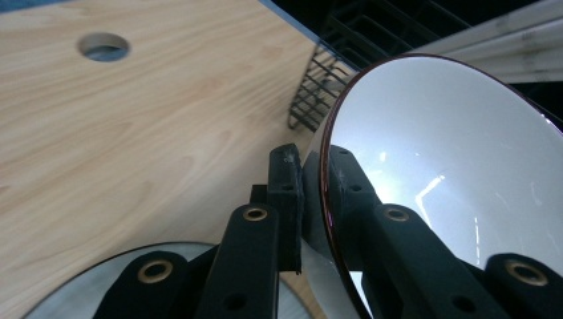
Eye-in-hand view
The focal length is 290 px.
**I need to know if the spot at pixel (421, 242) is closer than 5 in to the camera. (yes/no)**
Yes.

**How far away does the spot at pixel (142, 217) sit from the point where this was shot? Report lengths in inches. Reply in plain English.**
Relative to the camera, the spot at pixel (142, 217) sits at a depth of 8.8 in.

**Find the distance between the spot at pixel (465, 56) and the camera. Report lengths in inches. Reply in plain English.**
The z-distance from the camera to the spot at pixel (465, 56) is 6.4 in.

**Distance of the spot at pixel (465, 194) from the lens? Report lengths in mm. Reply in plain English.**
From where the picture was taken, the spot at pixel (465, 194) is about 181 mm away.

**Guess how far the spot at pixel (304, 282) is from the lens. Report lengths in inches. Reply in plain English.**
The spot at pixel (304, 282) has a depth from the camera of 9.1 in.

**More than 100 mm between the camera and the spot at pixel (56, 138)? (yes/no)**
Yes.

